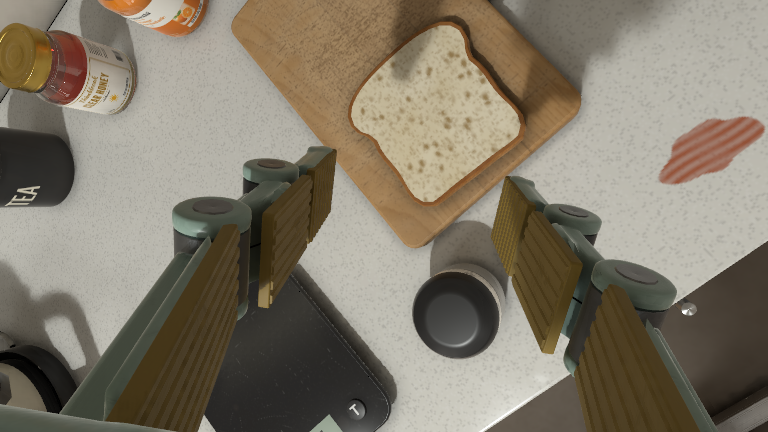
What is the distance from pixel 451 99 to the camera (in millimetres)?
333

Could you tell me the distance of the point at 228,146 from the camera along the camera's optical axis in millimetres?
445

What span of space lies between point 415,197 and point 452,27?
127 millimetres

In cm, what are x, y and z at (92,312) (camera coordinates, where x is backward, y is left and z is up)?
(-51.6, 33.2, -11.0)

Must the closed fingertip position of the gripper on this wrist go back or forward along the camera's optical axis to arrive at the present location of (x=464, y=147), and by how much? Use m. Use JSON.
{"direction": "forward", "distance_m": 0.132}

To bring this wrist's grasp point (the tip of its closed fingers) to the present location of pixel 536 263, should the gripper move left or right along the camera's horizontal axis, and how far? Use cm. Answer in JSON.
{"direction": "right", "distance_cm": 3.8}

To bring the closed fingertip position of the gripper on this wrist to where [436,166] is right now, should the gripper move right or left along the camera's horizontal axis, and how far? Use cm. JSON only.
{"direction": "right", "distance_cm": 2.6}

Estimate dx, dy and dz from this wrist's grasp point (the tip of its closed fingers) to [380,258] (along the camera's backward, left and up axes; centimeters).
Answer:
(-19.4, 1.7, -4.0)

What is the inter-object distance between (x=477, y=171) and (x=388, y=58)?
0.366 feet

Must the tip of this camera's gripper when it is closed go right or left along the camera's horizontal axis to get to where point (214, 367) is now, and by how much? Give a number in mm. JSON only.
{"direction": "left", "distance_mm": 53}

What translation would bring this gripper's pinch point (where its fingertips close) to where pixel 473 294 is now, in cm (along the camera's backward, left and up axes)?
(-10.8, -4.7, -5.6)

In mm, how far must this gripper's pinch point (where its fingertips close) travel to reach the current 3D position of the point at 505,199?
43

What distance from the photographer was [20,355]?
530 millimetres

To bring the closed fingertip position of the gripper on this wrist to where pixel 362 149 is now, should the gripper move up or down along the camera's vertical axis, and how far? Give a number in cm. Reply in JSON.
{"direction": "up", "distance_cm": 5.2}

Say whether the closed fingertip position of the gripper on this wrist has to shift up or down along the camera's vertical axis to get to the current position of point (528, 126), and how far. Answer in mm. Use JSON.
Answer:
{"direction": "up", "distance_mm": 62}

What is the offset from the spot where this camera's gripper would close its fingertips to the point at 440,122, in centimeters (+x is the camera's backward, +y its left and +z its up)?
(-13.7, -2.8, 6.7)

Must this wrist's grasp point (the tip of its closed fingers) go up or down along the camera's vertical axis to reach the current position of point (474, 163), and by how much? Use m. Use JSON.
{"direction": "up", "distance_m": 0.035}

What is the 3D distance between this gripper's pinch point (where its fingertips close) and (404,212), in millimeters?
163

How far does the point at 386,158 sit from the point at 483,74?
9.4 cm

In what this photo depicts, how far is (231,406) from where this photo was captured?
0.432m
